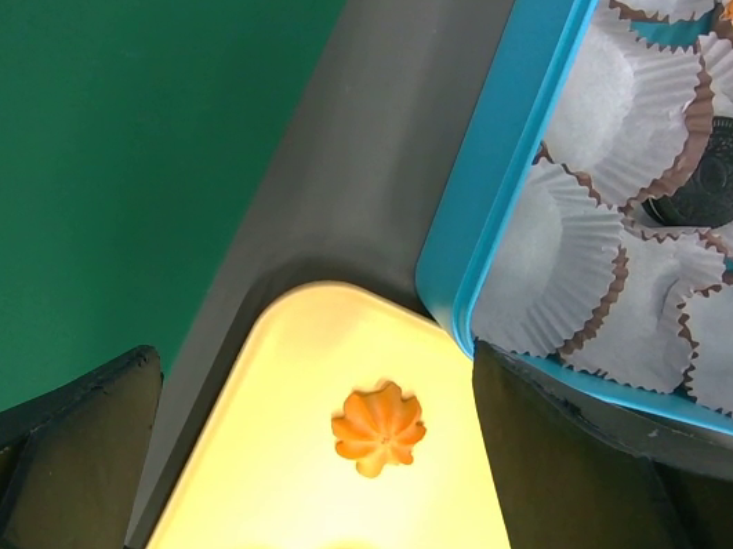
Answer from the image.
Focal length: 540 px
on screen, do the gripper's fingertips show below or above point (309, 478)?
In the picture, the gripper's fingertips are above point (309, 478).
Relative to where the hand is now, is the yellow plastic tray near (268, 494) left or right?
I'd say left.
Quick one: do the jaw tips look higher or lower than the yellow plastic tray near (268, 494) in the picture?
In the picture, the jaw tips appear higher than the yellow plastic tray near (268, 494).
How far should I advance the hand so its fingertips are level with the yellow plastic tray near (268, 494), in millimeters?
It's 8 millimeters.
